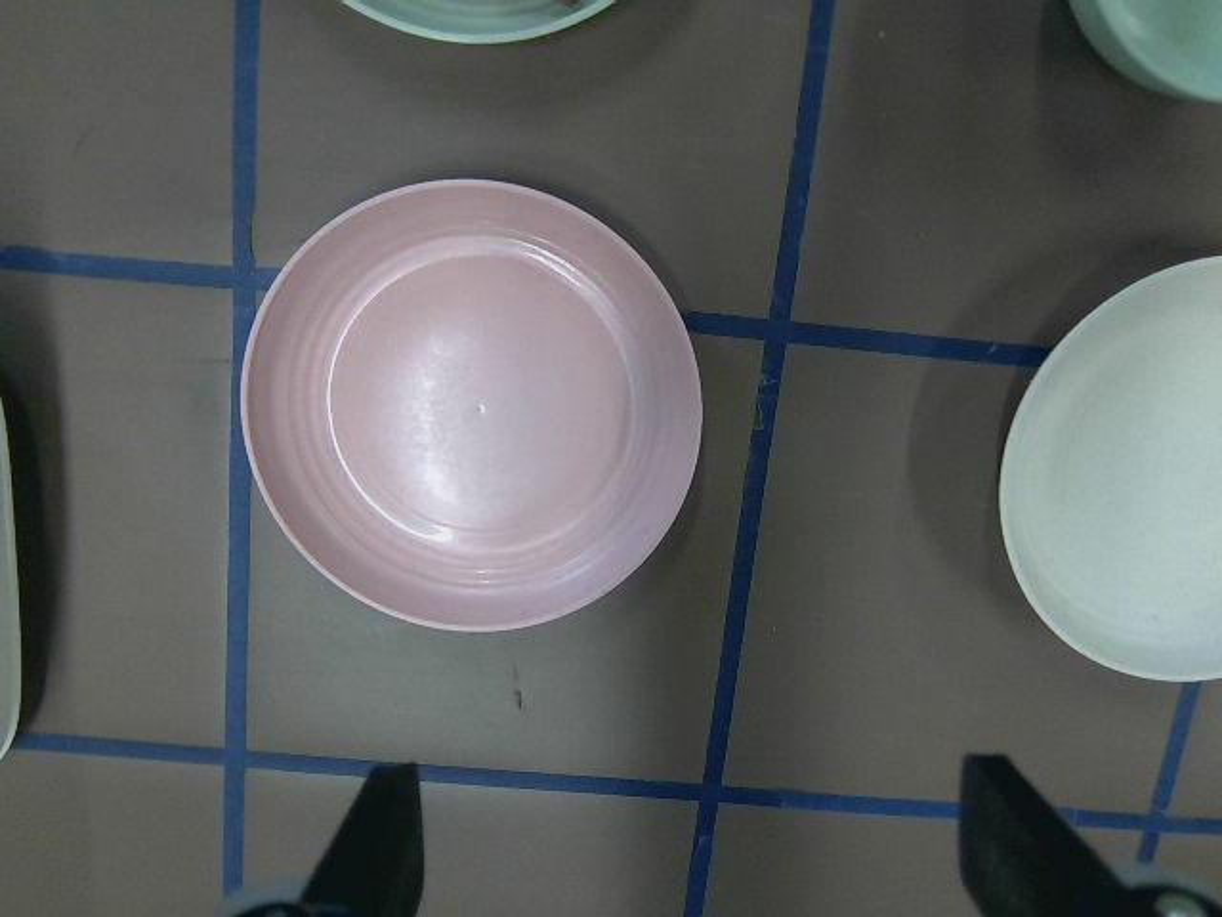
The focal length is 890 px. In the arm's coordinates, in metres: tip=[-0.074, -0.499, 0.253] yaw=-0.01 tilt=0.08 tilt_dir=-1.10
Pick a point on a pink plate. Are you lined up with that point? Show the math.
Pink plate: at (472, 383)
Going straight down, the gripper lands at: (623, 478)
Error right in the image: about -0.069 m
Error up in the image: about 0.048 m
Image right, in the arm's axes = (cos(yaw), sin(yaw)) = (cos(-0.01), sin(-0.01)) = (1.000, -0.010)
Image up, in the arm's axes = (-sin(yaw), cos(yaw)) = (0.010, 1.000)
Move = error right * image right + error up * image up = -0.069 * (1.000, -0.010) + 0.048 * (0.010, 1.000) = (-0.069, 0.049) m
Target = tip + move = (-0.074, -0.499) + (-0.069, 0.049) = (-0.143, -0.450) m
Distance to move = sqrt((-0.069)^2 + 0.049^2) = 0.085 m
Lined up (within 0.02 m)? 0.085 >= 0.02, so no
